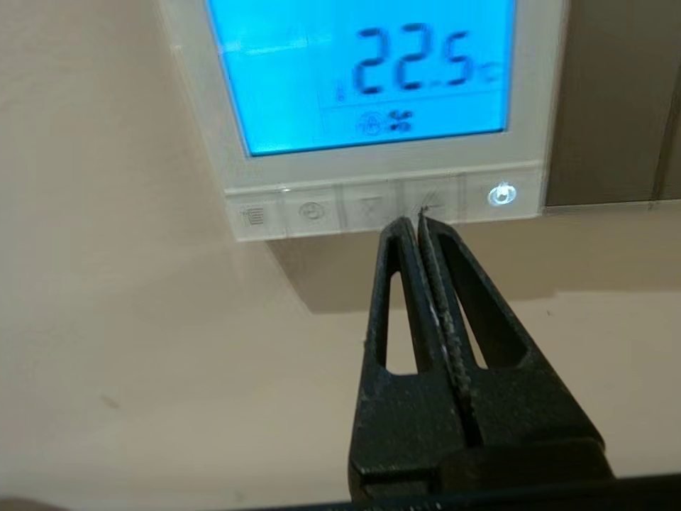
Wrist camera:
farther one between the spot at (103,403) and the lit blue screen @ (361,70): the spot at (103,403)
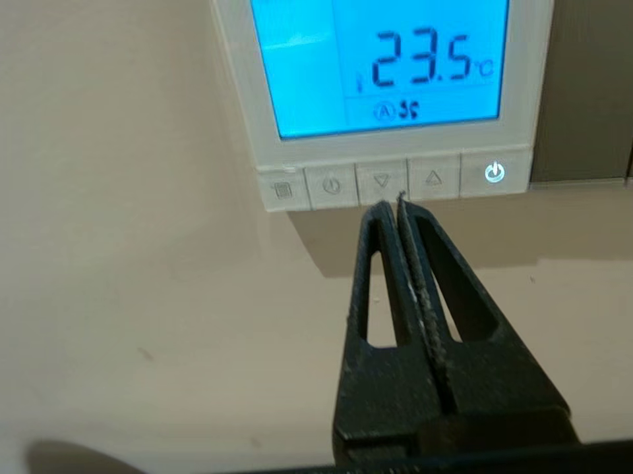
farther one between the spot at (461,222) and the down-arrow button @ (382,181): the spot at (461,222)
